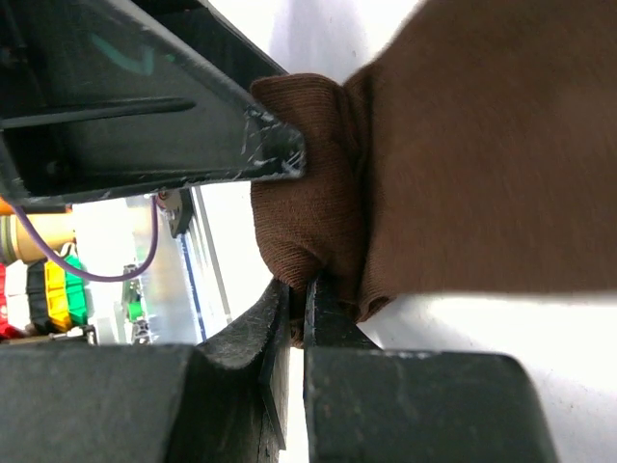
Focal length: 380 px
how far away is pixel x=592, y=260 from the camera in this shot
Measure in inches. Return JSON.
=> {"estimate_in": 3.0}
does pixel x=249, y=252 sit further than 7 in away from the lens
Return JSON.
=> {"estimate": true}
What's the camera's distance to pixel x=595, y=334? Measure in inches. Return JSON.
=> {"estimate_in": 3.2}
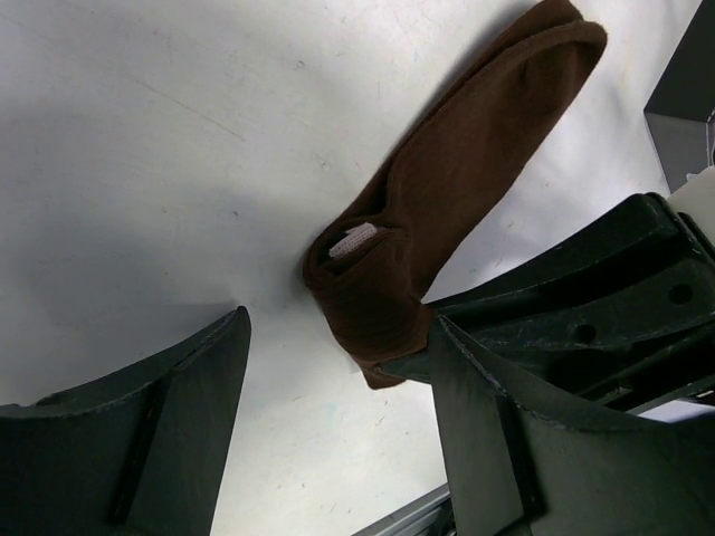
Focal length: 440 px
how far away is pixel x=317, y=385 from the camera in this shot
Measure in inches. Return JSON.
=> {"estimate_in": 8.1}
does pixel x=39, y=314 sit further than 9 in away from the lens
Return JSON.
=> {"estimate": false}
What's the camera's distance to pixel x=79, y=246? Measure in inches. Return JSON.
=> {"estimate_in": 4.3}
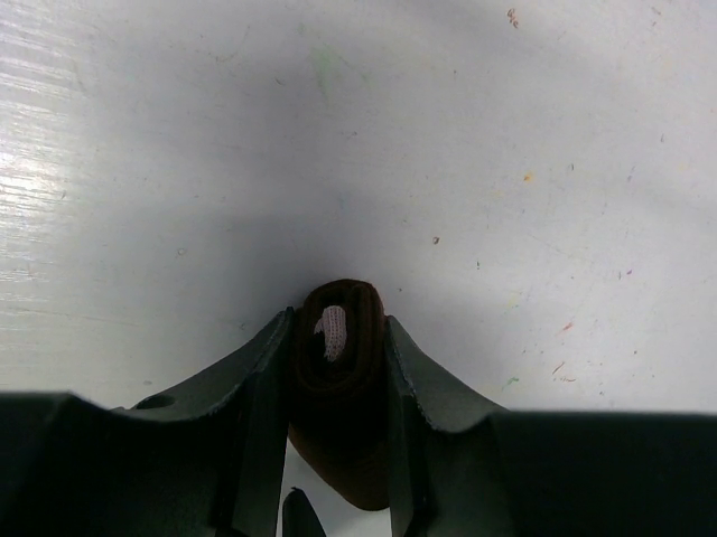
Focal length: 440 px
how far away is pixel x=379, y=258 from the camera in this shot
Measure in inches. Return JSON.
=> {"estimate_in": 6.2}
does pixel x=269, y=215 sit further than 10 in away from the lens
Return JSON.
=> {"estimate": false}
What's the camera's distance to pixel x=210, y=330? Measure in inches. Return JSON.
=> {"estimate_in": 5.7}
